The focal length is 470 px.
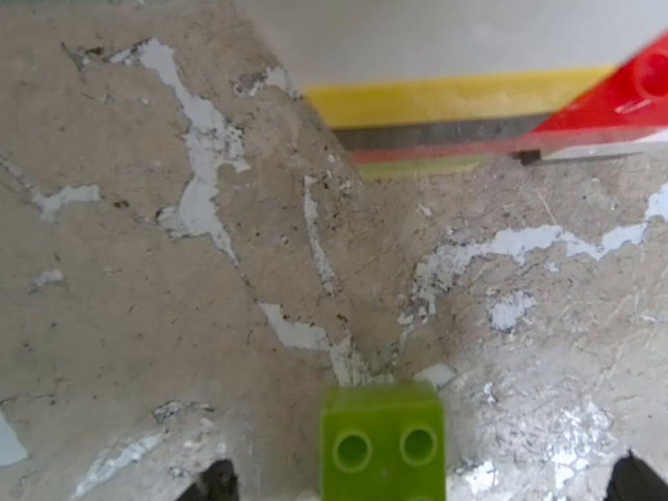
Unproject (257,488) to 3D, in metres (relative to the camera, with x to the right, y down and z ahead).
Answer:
(-0.019, 0.062, 0.145)

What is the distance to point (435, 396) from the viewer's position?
0.129 meters

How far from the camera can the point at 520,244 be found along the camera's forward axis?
0.458 ft

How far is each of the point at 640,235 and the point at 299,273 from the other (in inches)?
4.26

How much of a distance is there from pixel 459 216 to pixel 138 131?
93 mm

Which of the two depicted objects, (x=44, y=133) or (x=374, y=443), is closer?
(x=374, y=443)

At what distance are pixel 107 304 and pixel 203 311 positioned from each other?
0.080 ft

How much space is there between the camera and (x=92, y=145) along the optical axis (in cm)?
14.3

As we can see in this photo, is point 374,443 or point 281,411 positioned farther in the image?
point 281,411

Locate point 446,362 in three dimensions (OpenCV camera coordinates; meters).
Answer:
(0.034, 0.031, 0.142)

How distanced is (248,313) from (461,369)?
0.064 meters

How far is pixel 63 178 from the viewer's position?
5.65 inches

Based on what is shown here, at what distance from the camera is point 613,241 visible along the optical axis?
0.455 ft

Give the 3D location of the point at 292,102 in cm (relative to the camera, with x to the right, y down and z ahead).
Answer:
(-1.1, -4.1, 14.1)

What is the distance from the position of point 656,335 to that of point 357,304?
0.319 feet

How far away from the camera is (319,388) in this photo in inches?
5.66

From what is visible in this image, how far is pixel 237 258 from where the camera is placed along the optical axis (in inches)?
5.63

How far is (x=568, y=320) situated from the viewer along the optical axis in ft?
0.460

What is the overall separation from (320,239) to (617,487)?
0.304 ft

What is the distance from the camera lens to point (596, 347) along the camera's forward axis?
0.140 meters
